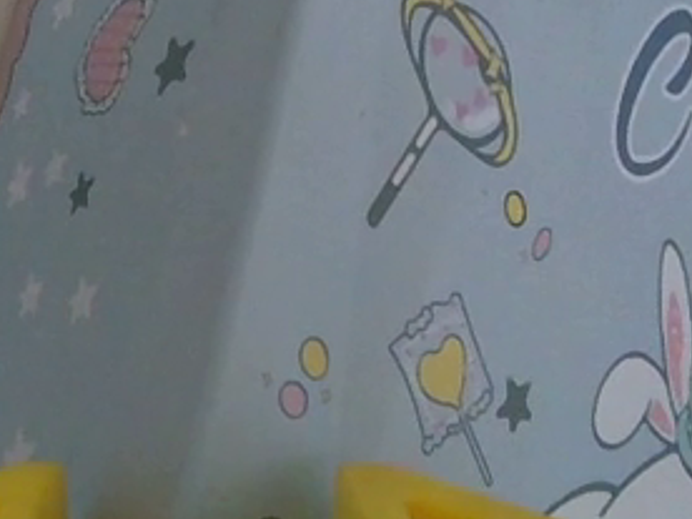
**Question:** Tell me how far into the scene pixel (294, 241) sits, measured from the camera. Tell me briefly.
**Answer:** About 97mm.

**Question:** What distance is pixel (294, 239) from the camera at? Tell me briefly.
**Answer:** 97mm.

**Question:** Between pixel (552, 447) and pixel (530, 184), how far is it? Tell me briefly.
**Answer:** Best guess: 31mm.

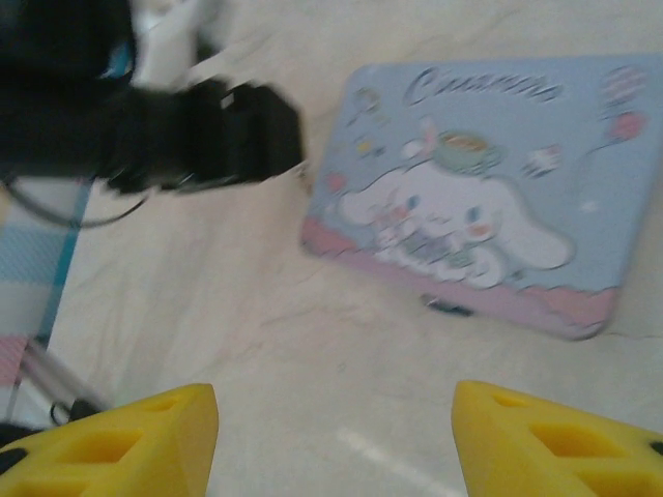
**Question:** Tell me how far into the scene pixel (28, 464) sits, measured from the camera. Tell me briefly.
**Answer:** About 61mm.

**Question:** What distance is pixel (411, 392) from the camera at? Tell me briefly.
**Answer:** 283mm.

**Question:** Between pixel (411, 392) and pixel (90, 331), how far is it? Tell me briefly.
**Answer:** Best guess: 467mm.

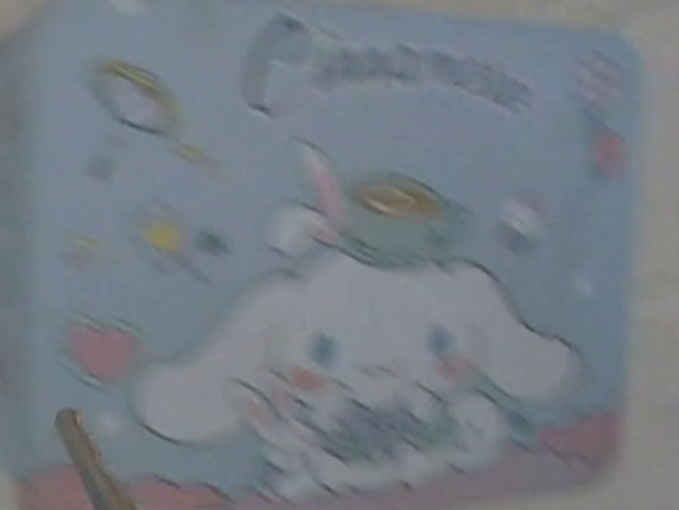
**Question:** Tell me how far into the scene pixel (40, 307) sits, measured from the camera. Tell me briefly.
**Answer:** About 187mm.

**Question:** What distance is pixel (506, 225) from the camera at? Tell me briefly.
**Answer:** 251mm.

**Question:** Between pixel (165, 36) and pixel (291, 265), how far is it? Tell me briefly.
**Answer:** Best guess: 61mm.

